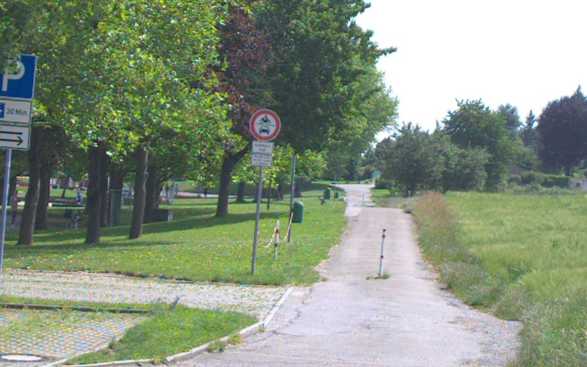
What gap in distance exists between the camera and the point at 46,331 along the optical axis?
27.0 meters

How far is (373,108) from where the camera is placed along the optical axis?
79.4 m

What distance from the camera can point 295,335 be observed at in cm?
2872

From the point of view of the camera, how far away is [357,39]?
260 feet

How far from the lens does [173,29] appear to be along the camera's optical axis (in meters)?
50.4

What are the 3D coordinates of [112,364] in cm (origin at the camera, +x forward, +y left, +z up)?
(2386, 195, -193)

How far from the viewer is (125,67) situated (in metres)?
47.5

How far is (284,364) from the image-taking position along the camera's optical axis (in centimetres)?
2512

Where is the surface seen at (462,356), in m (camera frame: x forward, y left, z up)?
(26.21, -1.98, -2.02)

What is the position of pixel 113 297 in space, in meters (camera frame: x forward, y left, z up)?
(33.84, 2.75, -1.73)

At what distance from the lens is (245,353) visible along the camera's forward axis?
2607cm

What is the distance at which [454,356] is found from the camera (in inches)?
1023
